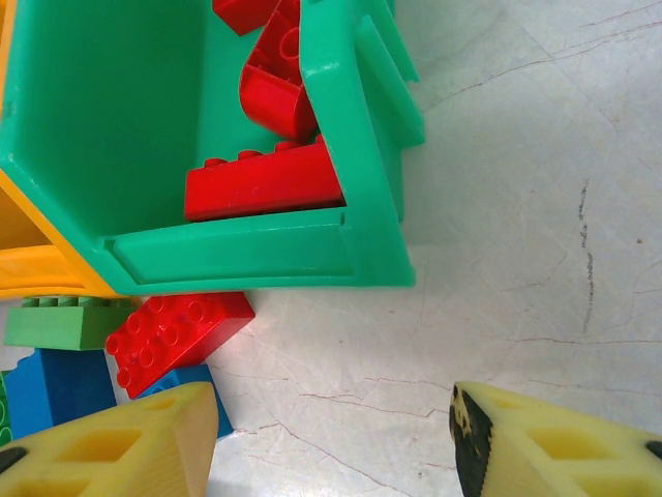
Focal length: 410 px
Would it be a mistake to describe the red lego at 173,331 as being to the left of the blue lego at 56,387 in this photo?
yes
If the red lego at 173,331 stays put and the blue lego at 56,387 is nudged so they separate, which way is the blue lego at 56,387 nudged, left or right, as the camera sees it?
left
